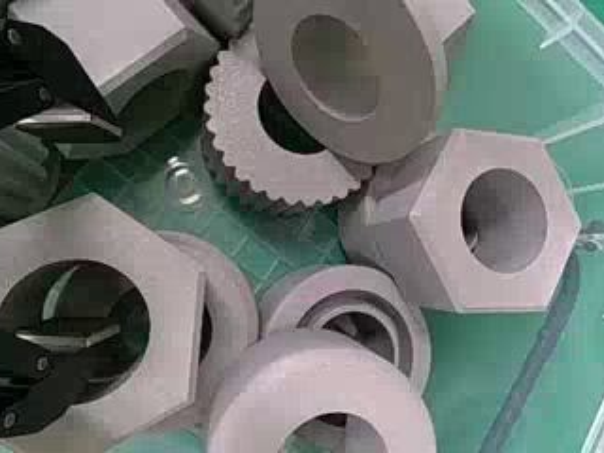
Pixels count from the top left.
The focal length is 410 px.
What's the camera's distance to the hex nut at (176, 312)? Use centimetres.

14.8 cm

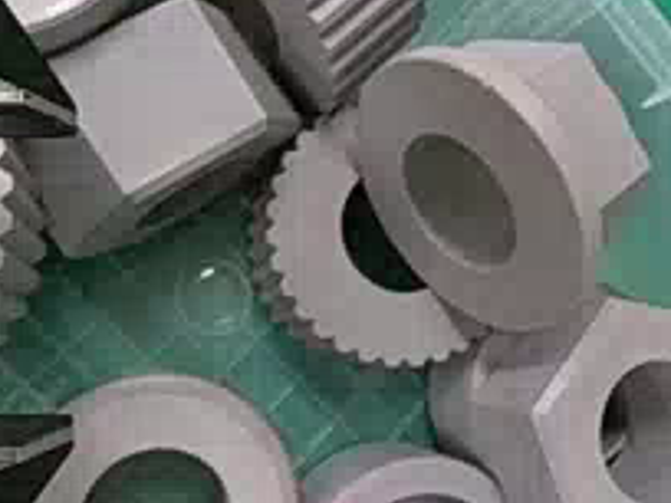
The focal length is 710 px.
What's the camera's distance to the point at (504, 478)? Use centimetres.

26.2 cm

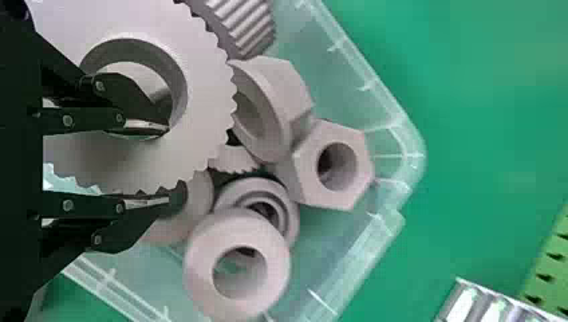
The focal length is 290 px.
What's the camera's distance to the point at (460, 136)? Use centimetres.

51.0 cm

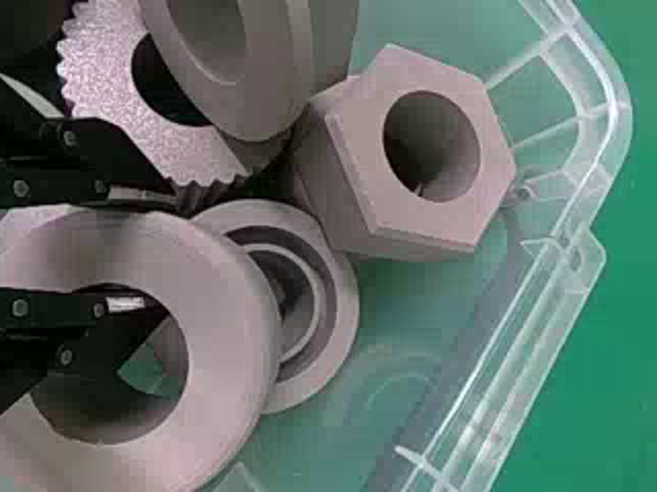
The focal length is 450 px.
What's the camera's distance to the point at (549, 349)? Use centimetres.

15.7 cm

